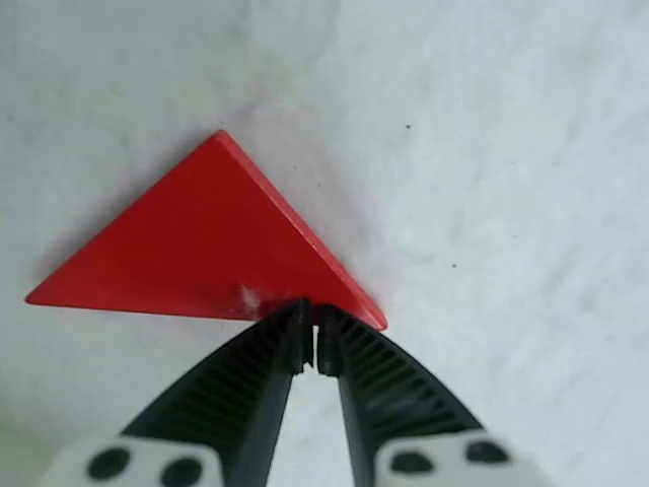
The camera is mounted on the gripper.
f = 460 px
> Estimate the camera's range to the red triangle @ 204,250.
~11.4 cm
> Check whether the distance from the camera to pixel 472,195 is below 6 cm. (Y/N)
N
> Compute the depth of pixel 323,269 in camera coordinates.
~11.7 cm
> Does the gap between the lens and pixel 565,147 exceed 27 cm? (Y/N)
N
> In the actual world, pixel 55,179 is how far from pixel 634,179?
~15.0 cm
